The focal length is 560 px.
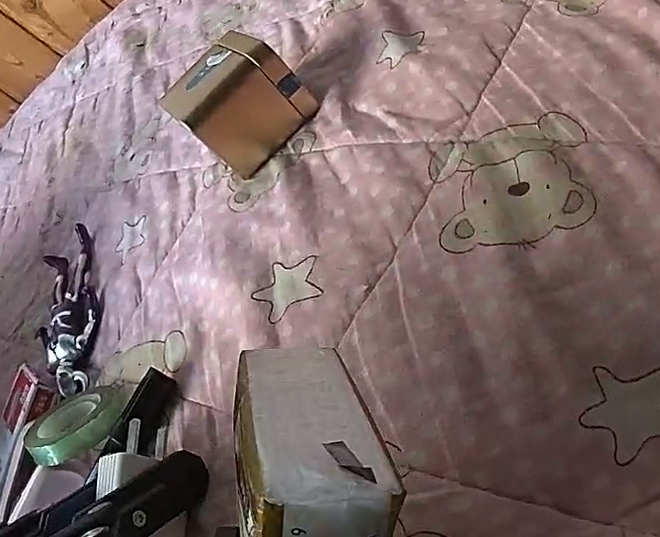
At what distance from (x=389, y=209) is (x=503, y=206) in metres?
0.043

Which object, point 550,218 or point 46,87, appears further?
point 46,87

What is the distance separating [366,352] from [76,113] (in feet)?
1.390

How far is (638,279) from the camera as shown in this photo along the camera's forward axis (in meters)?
0.142

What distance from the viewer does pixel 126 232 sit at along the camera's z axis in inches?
11.85

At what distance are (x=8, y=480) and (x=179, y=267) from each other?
0.437 feet

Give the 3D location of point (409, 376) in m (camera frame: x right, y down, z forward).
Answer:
(0.024, 0.032, 0.165)

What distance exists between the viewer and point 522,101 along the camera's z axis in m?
0.197

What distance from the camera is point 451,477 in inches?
5.58

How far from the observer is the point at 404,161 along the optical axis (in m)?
0.212

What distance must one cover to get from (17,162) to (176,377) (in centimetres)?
43.4

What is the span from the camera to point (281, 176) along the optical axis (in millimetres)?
246

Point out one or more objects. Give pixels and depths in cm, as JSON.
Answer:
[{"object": "gold snack packet", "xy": [312, 501], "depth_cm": 7.5}]

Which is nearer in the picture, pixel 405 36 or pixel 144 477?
pixel 144 477

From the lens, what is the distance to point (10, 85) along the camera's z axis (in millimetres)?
622

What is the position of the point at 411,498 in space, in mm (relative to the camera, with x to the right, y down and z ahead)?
(23, 62, 145)

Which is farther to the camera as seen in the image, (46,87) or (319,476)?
(46,87)

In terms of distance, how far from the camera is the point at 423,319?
17.3 cm
